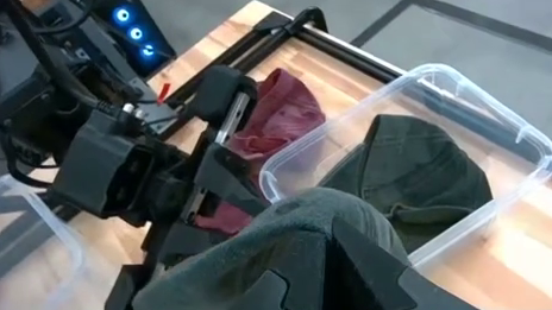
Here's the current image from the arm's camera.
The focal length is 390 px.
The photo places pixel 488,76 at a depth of 1714 mm.
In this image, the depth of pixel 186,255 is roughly 266 mm.
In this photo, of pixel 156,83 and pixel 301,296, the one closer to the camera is pixel 301,296.
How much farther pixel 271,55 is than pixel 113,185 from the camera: 542 mm.
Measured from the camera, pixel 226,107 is 286 mm away.
